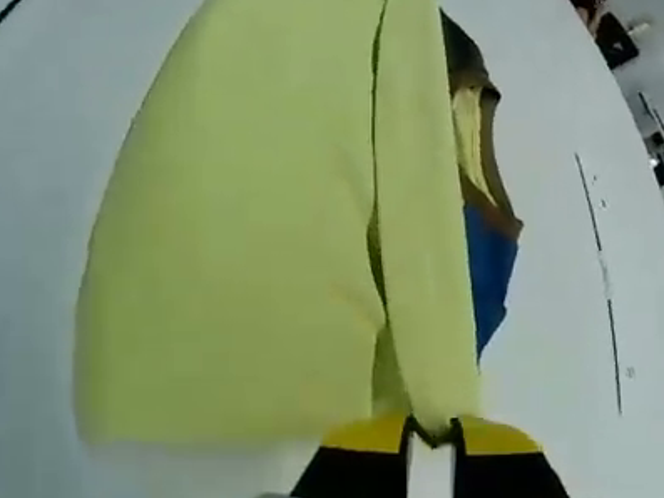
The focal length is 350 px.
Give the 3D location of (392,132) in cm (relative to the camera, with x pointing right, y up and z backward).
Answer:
(2.8, 5.7, -16.5)

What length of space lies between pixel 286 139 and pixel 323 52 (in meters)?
0.062

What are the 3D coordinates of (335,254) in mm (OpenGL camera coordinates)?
(1, -2, -138)

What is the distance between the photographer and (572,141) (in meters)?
0.321

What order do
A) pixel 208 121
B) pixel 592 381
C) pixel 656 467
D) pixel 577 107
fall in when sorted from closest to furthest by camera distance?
pixel 208 121
pixel 592 381
pixel 656 467
pixel 577 107

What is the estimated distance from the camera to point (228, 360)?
0.110 metres

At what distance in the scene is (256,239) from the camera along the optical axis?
0.412 ft

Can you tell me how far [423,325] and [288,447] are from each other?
2.85 inches

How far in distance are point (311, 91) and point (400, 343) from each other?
4.70 inches

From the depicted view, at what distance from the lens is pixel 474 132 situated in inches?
8.25

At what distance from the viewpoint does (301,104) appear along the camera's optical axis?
5.94 inches

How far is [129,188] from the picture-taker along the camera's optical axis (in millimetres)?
111

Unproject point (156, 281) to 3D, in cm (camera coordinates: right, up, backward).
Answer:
(-5.9, -1.0, -10.7)

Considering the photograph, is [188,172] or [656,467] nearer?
[188,172]

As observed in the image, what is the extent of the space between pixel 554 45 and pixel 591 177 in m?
0.307

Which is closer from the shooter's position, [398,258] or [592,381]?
[398,258]

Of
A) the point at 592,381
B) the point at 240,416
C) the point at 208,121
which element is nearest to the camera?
the point at 240,416

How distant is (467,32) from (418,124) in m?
0.192

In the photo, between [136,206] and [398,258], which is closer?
[136,206]

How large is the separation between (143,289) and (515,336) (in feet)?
0.614

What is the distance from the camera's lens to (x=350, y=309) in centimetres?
13.3

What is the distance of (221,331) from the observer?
0.112 m

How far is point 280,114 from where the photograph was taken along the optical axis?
0.144 metres
